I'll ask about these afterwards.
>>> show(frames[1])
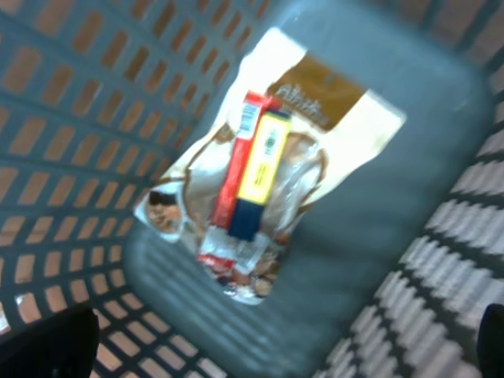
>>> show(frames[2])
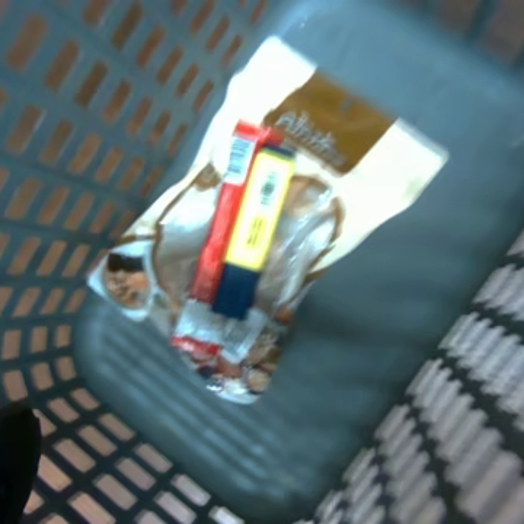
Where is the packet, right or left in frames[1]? Right
